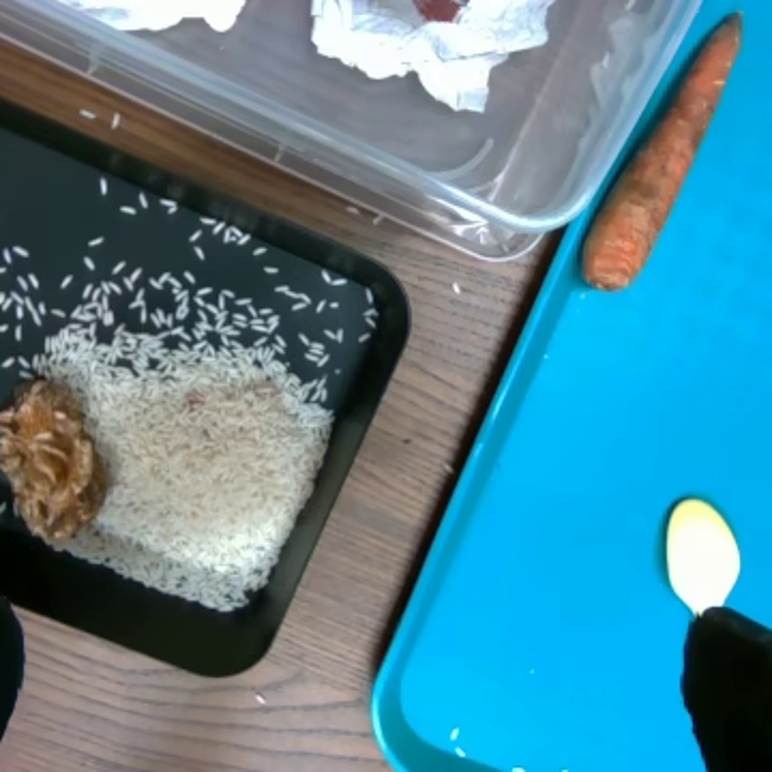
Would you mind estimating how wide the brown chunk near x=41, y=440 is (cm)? 3.8 centimetres
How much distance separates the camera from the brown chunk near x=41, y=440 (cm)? 29.2 centimetres
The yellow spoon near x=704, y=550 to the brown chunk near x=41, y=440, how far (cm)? 30.4 centimetres
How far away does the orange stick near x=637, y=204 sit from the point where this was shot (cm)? 28.0 centimetres
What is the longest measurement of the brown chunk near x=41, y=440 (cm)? 6.7 centimetres
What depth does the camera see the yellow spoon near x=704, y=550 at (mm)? 329 millimetres
